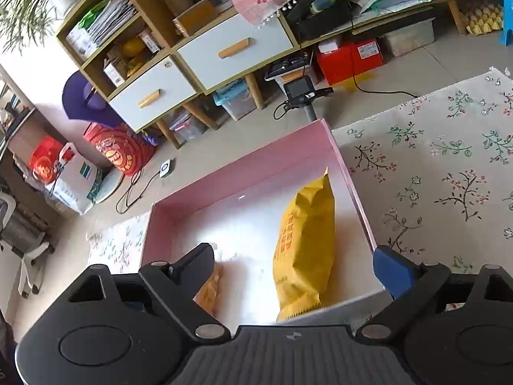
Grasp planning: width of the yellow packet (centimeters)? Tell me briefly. Maybe 4.4 centimetres.
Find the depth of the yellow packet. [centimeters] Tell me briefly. Maybe 19.3 centimetres.
